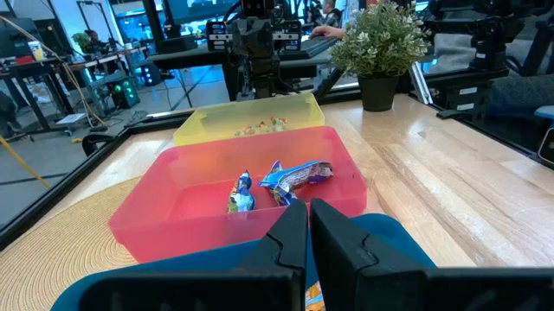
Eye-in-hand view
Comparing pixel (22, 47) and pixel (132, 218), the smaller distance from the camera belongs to pixel (132, 218).
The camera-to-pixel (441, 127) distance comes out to 54.2 cm.
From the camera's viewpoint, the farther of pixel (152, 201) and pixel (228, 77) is pixel (228, 77).
